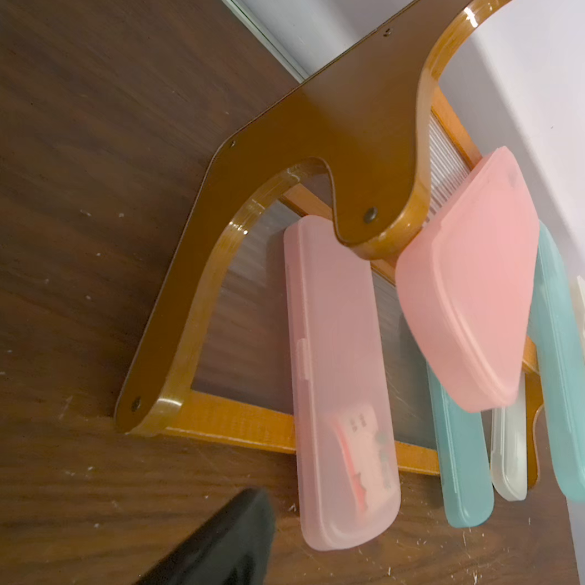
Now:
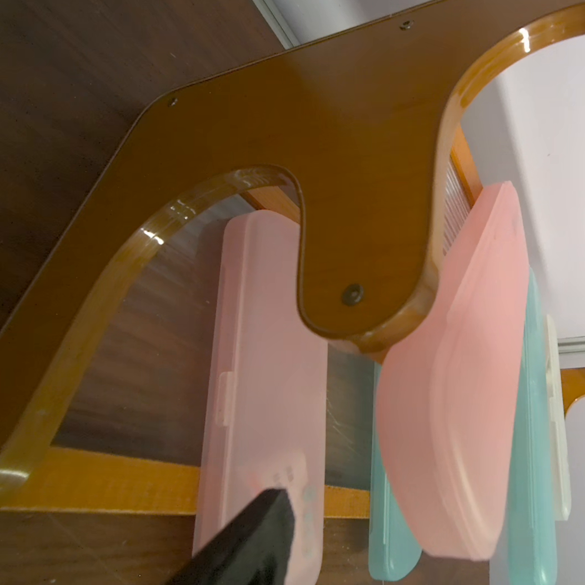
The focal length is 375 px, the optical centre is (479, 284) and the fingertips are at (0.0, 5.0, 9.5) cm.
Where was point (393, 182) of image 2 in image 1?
[388, 138]
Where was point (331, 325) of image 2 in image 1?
[358, 237]
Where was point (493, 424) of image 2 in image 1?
[500, 312]
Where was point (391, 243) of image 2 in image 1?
[391, 176]
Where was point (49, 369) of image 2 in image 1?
[185, 327]
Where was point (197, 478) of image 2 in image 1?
[292, 422]
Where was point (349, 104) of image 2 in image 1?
[352, 99]
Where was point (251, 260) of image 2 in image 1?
[306, 254]
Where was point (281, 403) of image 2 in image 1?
[347, 364]
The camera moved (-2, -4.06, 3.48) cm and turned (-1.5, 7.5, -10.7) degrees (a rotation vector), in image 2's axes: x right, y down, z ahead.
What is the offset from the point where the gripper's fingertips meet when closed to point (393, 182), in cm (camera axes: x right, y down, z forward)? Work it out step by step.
Match in image 1: (388, 138)
Lens distortion: small
Corrected for the turn = (388, 138) rotated by (1.5, -7.5, 10.7) degrees = (365, 101)
Shift in y = 101 - 182 = -81 px
Pixels from centre = 101 - 284 = -183 px
Depth = (focal length * move down - pixels from centre * move ahead) / shift = (375 * (-4.06) - (-183) * 3.48) / (-81) = (-1522.5 - (-636.84)) / (-81) = -885.66 / (-81) = 10.9 cm
Right of the camera: about -2.5 cm
Down from the camera: about -2.8 cm
From the fingertips = (right, down, depth) - fingertips = (-2.5, -2.8, 10.9) - (0.0, 5.0, 9.5) = (-2.5, -7.8, 1.4) cm
Is that point where the fingertips would close? no
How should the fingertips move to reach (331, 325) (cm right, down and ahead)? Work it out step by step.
Match in image 1: (358, 237)
Lens distortion: small
Corrected for the turn = (358, 237) rotated by (1.5, -7.5, 10.7) degrees = (313, 197)
Shift in y = 197 - 325 = -128 px
Pixels from centre = 197 - 284 = -87 px
Depth = (focal length * move down - pixels from centre * move ahead) / shift = (375 * (-4.06) - (-87) * 3.48) / (-128) = (-1522.5 - (-302.76)) / (-128) = -1219.74 / (-128) = 9.5 cm
Right of the camera = (x - centre x) * depth / focal length = (331 - 479) * 9.5 / 375 = -3.7 cm
Down from the camera = (y - centre y) * depth / focal length = (325 - 284) * 9.5 / 375 = 1.0 cm
From the fingertips = (right, down, depth) - fingertips = (-3.7, 1.0, 9.5) - (0.0, 5.0, 9.5) = (-3.7, -4.0, 0.0) cm
Is that point where the fingertips would close? no
